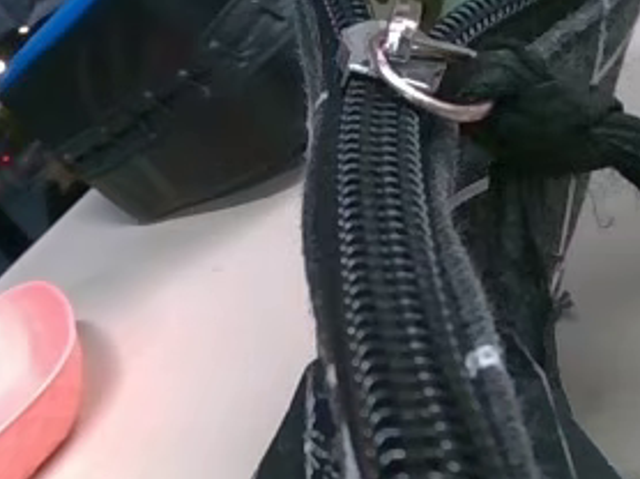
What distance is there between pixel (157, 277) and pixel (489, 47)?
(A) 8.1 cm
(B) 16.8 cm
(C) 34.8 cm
(C)

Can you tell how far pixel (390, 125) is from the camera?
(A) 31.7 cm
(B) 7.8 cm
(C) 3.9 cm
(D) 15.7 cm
(B)

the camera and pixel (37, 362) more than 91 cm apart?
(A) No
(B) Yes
(A)

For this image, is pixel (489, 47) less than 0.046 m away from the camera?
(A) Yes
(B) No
(B)

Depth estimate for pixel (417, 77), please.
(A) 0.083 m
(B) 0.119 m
(A)

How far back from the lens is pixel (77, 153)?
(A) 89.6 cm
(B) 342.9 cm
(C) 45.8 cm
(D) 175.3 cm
(C)

